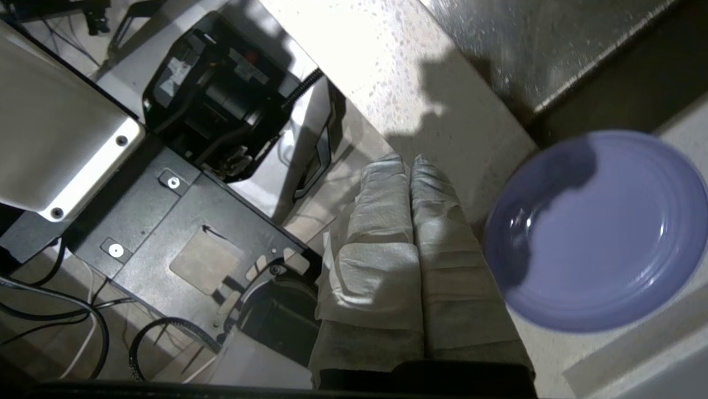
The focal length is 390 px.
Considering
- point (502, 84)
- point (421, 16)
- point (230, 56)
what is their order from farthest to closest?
point (230, 56), point (502, 84), point (421, 16)

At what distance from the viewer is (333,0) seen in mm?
318

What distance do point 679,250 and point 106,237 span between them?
0.552 metres

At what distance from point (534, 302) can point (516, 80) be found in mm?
306

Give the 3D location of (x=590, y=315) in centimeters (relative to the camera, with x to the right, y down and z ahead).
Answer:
(23.2, 11.3, 37.3)

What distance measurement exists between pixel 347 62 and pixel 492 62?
281mm

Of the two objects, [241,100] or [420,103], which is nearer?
[420,103]

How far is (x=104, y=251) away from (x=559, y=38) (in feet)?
1.958

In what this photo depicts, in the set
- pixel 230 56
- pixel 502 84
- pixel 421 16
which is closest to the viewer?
pixel 421 16

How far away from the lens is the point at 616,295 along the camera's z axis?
1.221 ft

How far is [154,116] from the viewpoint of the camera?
856 mm

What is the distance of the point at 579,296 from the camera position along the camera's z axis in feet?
1.259

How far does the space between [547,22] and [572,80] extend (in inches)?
3.32

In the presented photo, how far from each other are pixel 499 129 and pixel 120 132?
361mm

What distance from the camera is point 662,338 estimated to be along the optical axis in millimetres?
396

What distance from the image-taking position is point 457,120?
34.2 cm

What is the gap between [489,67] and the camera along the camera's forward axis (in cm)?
52.4

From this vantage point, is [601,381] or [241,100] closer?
[601,381]

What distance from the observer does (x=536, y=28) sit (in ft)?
1.650

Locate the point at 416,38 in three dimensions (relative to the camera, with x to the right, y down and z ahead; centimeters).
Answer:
(5.3, -13.4, 32.2)

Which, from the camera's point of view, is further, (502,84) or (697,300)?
(502,84)

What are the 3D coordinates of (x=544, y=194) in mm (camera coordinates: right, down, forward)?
(175, -5, 352)

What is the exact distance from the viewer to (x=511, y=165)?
0.351 meters
